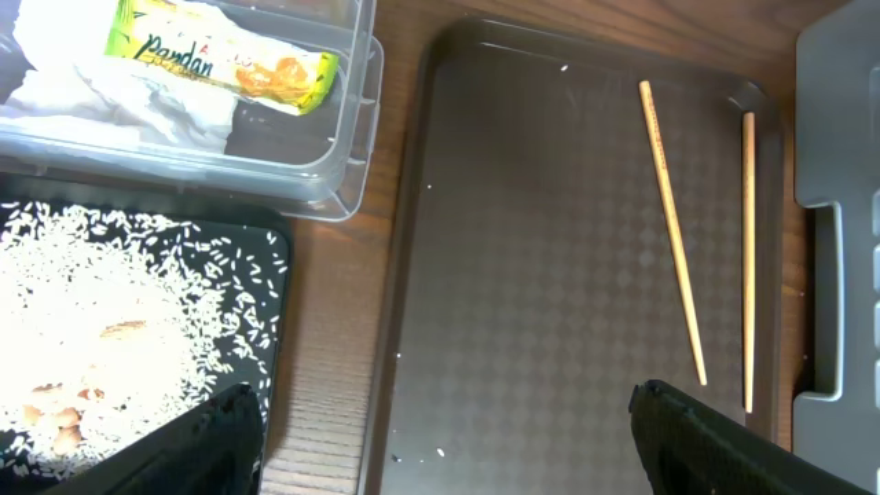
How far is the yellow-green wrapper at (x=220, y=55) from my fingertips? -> about 293 millimetres
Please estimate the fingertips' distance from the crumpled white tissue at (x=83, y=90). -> about 308 millimetres
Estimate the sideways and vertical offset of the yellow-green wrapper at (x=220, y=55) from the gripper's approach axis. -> left: 147 millimetres; up: 58 millimetres
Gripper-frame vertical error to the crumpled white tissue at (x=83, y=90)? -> up: 40 millimetres
